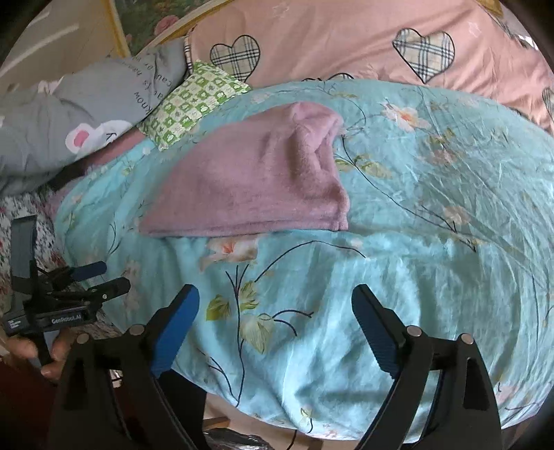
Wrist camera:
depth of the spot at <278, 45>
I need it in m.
around 0.469 m

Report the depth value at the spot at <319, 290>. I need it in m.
around 0.155 m

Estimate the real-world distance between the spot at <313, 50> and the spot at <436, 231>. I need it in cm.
around 59.9 cm

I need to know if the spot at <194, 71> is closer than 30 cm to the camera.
no

